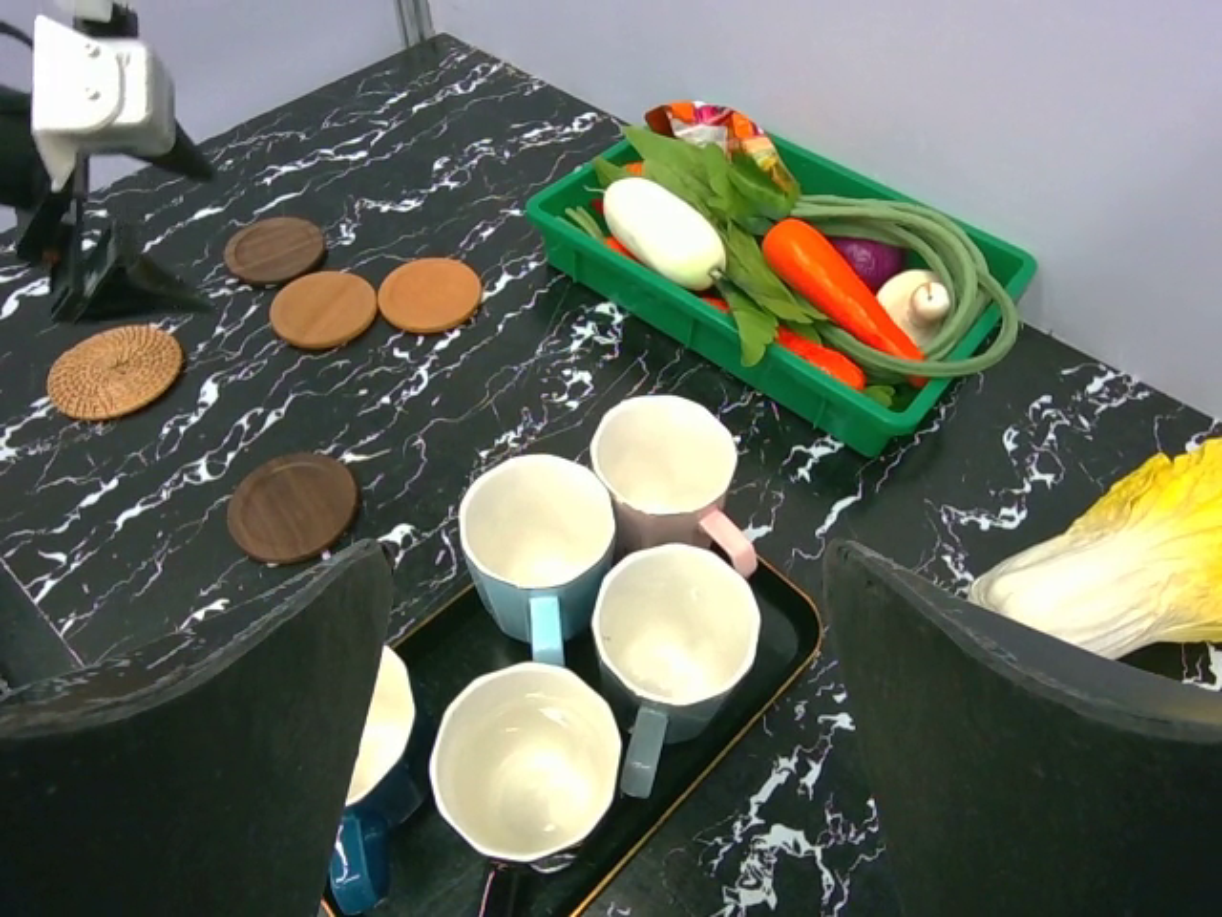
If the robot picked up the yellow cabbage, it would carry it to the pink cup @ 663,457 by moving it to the left in the frame.
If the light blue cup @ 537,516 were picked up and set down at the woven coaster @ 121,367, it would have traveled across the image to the left.
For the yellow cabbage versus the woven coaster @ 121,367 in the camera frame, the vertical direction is down.
